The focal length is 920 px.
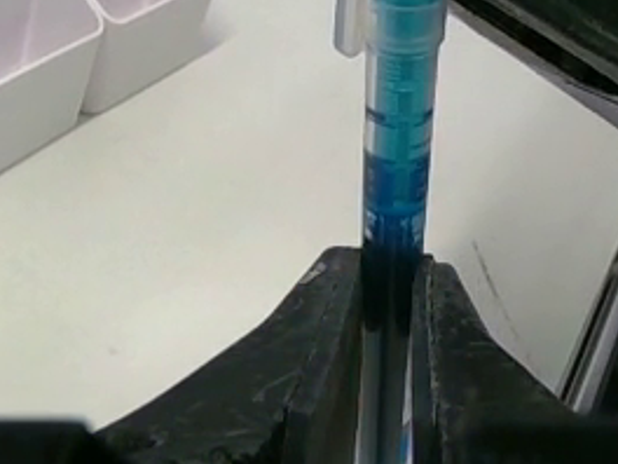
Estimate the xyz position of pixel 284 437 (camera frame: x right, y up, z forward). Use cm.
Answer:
(-0.2, -1.7, 7.8)

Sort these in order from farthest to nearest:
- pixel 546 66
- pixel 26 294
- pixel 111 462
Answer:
pixel 26 294 → pixel 546 66 → pixel 111 462

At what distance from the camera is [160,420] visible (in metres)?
0.085

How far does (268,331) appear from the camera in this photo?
110 mm

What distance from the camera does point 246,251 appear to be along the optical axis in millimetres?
503

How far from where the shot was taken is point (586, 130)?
0.694m

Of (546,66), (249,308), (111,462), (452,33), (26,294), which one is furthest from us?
(452,33)

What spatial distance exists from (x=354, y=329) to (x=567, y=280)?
1.599 feet

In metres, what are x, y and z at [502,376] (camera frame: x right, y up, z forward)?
(0.020, -0.015, 0.094)

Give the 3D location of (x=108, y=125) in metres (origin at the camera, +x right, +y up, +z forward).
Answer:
(-0.110, 0.060, 0.528)

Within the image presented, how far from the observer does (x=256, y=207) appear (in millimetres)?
525

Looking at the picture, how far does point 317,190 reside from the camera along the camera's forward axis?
1.802ft

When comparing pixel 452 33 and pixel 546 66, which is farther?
pixel 452 33

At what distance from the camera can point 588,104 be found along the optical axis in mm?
749

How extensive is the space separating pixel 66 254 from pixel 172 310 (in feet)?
0.189

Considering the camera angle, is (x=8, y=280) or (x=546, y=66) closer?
(x=546, y=66)

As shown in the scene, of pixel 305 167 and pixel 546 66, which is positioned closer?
pixel 546 66

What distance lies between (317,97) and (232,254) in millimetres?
153

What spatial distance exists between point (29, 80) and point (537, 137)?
1.214ft

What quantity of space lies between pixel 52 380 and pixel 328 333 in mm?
336

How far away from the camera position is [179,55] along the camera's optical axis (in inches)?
22.07

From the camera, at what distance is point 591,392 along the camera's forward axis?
50.3 cm

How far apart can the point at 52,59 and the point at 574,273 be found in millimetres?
340
